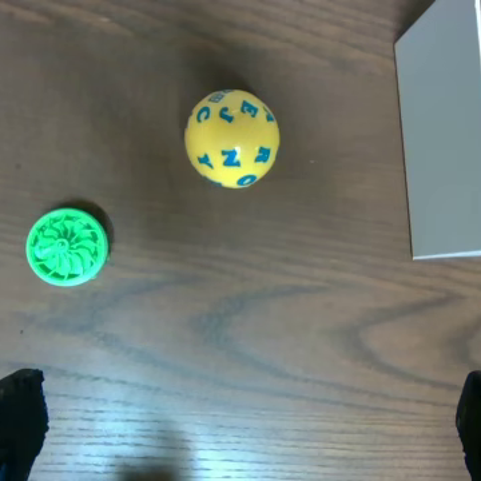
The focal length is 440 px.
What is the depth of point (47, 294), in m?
0.30
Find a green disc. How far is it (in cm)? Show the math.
Pixel: (67, 246)
Opposite edges: (26, 247), (108, 247)
Size in pixels = 108 - 26 = 82 px
Actual size ≈ 5.3 cm
Depth = focal length · actual size / size in pixels = 440 · 5.3 / 82 = 28.4 cm
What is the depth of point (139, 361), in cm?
31.1
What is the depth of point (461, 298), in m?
0.36
